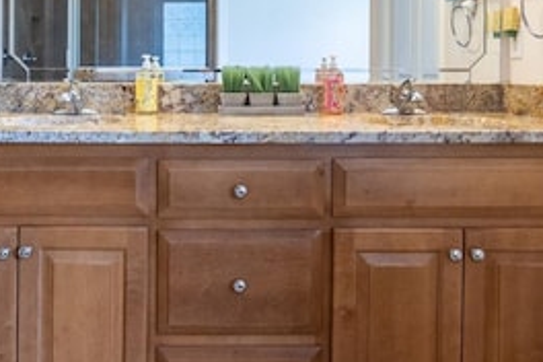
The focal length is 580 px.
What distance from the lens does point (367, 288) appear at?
55.5 inches

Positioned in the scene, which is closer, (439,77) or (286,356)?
(286,356)

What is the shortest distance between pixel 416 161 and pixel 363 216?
0.18 m

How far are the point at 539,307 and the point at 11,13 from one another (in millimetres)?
1752

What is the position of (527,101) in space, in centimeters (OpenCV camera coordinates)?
(76, -24, 171)

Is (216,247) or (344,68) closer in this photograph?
(216,247)

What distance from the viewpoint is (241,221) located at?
1381 millimetres

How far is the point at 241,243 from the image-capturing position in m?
1.39

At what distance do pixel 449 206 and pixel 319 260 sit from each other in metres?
0.33

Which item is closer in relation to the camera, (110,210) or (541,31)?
(110,210)

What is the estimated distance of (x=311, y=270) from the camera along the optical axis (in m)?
1.41

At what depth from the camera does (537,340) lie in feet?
4.71

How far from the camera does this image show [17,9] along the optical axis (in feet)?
6.02

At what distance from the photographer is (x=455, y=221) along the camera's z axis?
139 centimetres

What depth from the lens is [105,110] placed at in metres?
1.87

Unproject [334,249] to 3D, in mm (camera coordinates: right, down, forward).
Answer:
(146, 151, 1396)

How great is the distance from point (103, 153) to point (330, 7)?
94 centimetres

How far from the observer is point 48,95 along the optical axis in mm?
1861

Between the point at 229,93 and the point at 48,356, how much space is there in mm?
878

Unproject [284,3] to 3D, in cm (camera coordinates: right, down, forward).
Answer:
(5, -60, 187)

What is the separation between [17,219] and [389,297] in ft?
2.89
